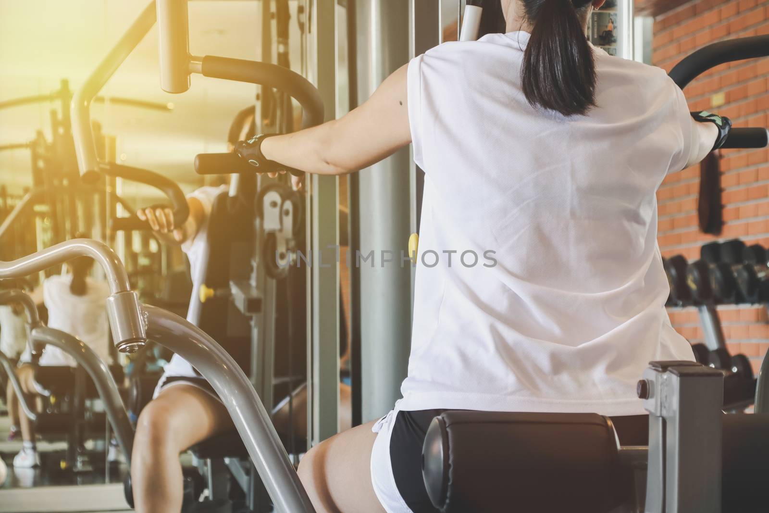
> How distant is the dumbbell at 741,271 from the white t-shirt at 540,235?
[A] 1.10 m
[B] 2.37 m
B
> Looking at this photo, what's the depth of the black fitness glove at 259,157?
[A] 1.75 m
[B] 2.73 m
[C] 4.26 m
[D] 1.12 m
A
> Does the white t-shirt at 540,235 or the dumbbell at 741,271 sit farther from the camera?
[A] the dumbbell
[B] the white t-shirt
A
